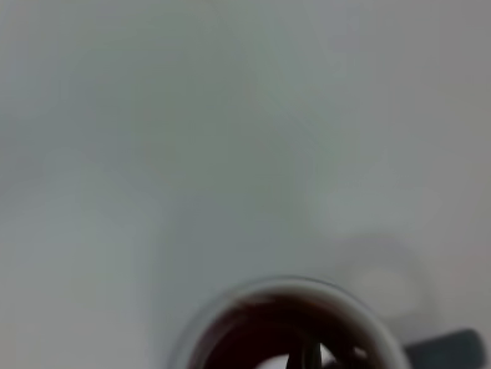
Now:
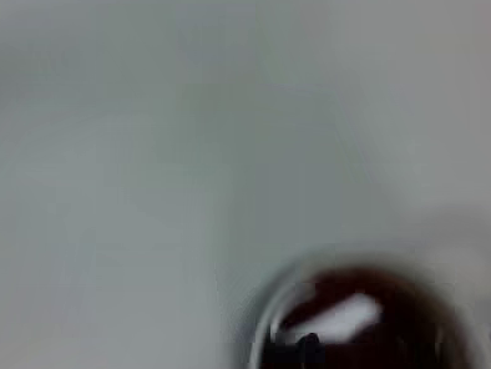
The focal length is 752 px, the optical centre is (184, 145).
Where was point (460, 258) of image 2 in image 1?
[383, 288]
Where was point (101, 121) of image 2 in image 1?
[30, 191]
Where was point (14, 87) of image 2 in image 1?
out of view
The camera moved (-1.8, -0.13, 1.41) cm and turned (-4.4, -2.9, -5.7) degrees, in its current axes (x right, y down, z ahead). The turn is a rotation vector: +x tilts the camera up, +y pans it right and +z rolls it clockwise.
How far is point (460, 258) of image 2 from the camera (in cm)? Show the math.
Match in image 1: (383, 288)
Lens distortion: small
Corrected for the turn = (383, 288) rotated by (4.4, 2.9, 5.7) degrees = (409, 251)
Disparity in x = 409 - 460 = -51 px
Pixels from centre = 409 - 184 = 225 px
Depth = (focal length * move right - pixels from centre * move ahead) / disparity = (752 * (-1.8) - 225 * 1.41) / (-51) = (-1353.6 - 317.25) / (-51) = -1670.85 / (-51) = 32.8 cm
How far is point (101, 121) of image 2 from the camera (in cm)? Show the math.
Match in image 1: (30, 191)
Lens distortion: small
Corrected for the turn = (30, 191) rotated by (4.4, 2.9, 5.7) degrees = (68, 120)
Disparity in x = 68 - 101 = -33 px
Pixels from centre = 68 - 184 = -116 px
Depth = (focal length * move right - pixels from centre * move ahead) / disparity = (752 * (-1.8) - (-116) * 1.41) / (-33) = (-1353.6 - (-163.56)) / (-33) = -1190.04 / (-33) = 36.1 cm
